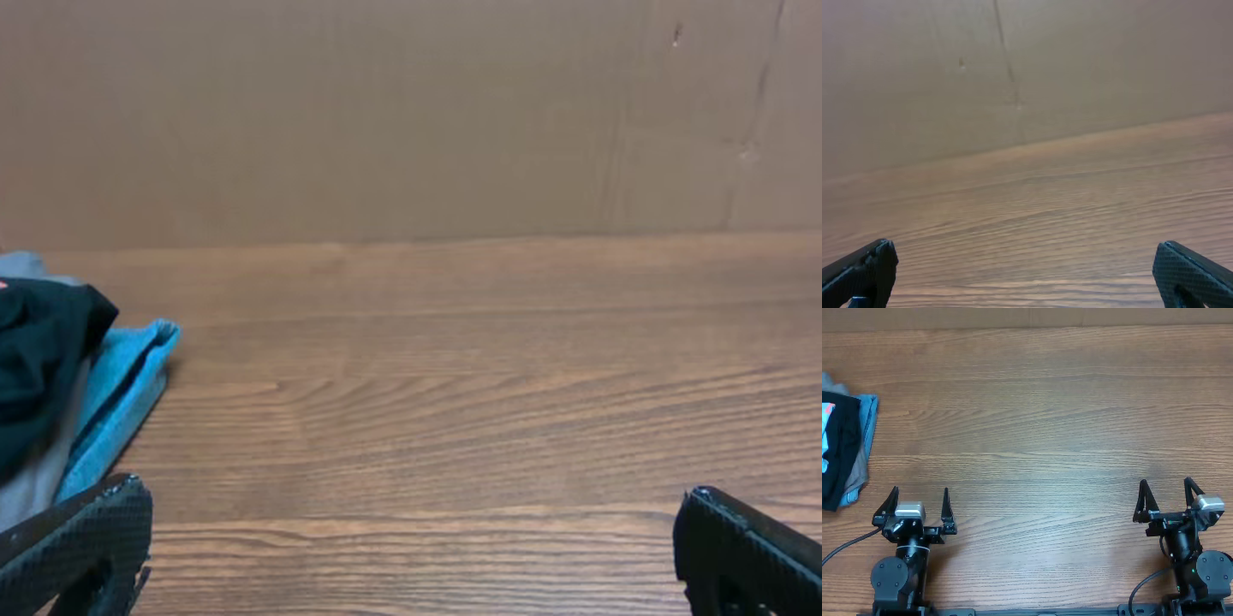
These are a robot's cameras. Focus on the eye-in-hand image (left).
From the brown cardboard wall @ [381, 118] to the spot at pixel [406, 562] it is 17 inches.
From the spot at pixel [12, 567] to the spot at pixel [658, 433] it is 14 inches.
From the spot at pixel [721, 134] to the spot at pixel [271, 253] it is 20 inches.
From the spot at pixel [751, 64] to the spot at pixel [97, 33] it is 25 inches.
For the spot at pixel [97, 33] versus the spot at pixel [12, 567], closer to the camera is the spot at pixel [12, 567].
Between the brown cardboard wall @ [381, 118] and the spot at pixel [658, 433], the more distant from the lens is the brown cardboard wall @ [381, 118].
